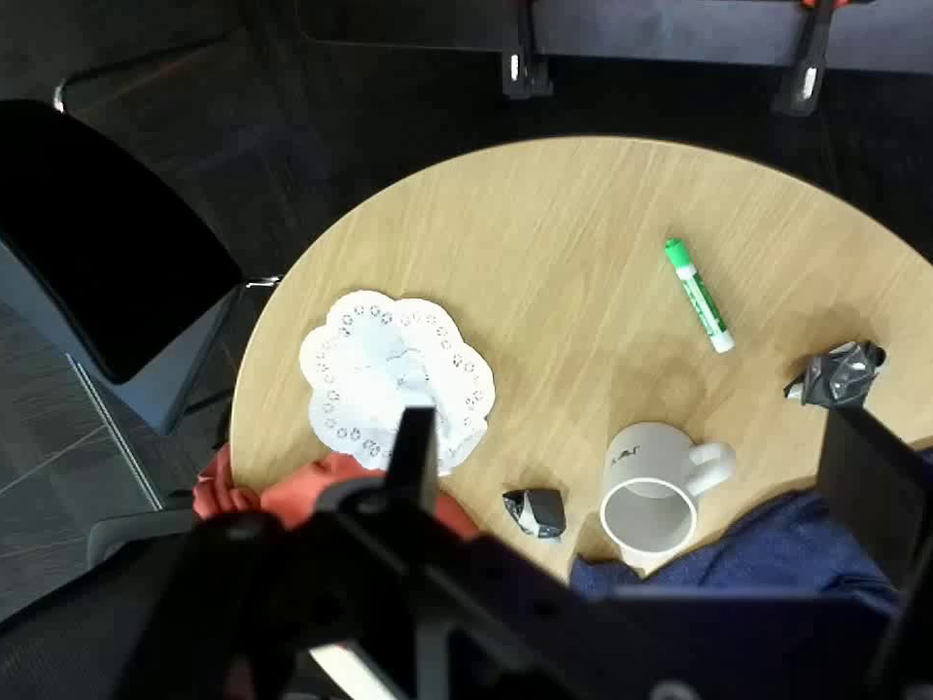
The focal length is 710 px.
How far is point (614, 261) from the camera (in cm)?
68.2
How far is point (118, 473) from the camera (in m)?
1.971
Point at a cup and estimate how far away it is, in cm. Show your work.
Location: (662, 470)
Edge pixels: (639, 553), (680, 430)
Size in pixels = √((680 − 639)² + (553 − 430)²) = 130 px
Actual size ≈ 12.8 cm
Distance from the camera = focal length × actual size / size in pixels = 710 × 12.8 / 130 = 69.9 cm
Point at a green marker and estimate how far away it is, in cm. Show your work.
Location: (674, 249)
Edge pixels: (669, 238), (727, 350)
Size in pixels = √((727 − 669)² + (350 − 238)²) = 126 px
Actual size ≈ 12.1 cm
Distance from the camera = focal length × actual size / size in pixels = 710 × 12.1 / 126 = 68.2 cm
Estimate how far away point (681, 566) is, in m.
0.803
